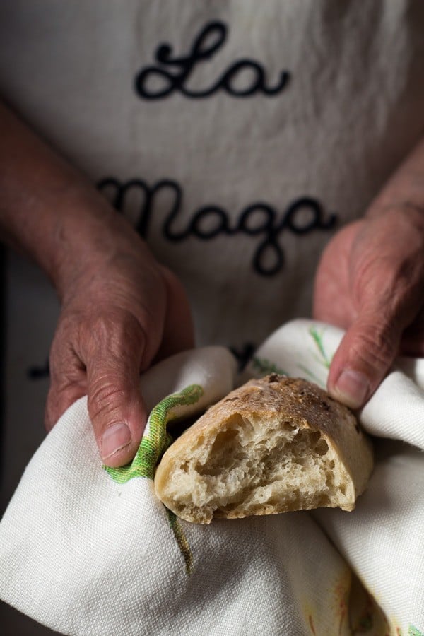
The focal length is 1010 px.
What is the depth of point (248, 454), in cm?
51.0
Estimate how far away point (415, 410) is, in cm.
54.6
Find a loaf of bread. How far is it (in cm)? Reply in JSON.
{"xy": [267, 454], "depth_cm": 51.1}
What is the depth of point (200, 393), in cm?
56.7
